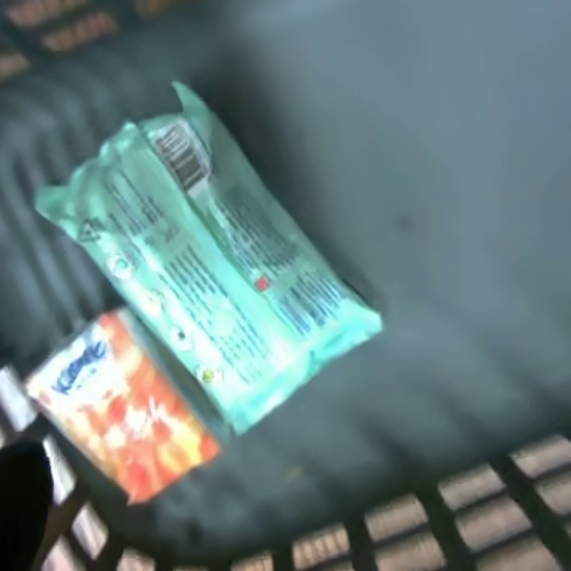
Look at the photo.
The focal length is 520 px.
Distance, the teal pack near (211,256) to the small orange pack near (126,414) (centimeters)?
7.5
What would you say the width of the small orange pack near (126,414) is (centimeters)?
5.0
Report the longest visible dimension of the small orange pack near (126,414). [centimeters]
7.3
